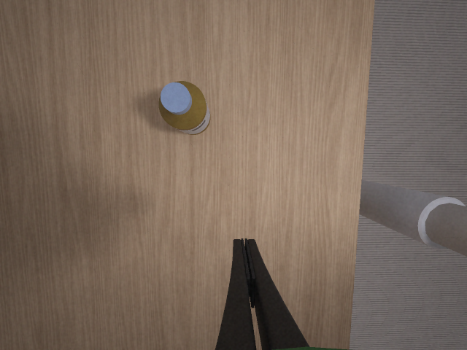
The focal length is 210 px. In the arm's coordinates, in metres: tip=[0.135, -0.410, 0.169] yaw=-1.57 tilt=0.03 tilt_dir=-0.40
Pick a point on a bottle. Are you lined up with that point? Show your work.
Bottle: at (184, 107)
Where the gripper would land: (231, 186)
Gap right in the image ≈ -0.053 m
Gap up in the image ≈ 0.100 m
Image right, in the arm's axes = (cos(yaw), sin(yaw)) = (cos(-1.57), sin(-1.57)) = (0.001, -1.000)
Image up, in the arm's axes = (-sin(yaw), cos(yaw)) = (1.000, 0.001)
Move = gap right × image right + gap up × image up = -0.053 × (0.001, -1.000) + 0.100 × (1.000, 0.001) = (0.100, 0.053) m
Target = tip + move = (0.135, -0.410) + (0.100, 0.053) = (0.235, -0.357) m
Length of the move = √(0.100² + 0.053²) = 0.113 m
Lined up (within 0.02 m)? 0.113 ≥ 0.02, so no
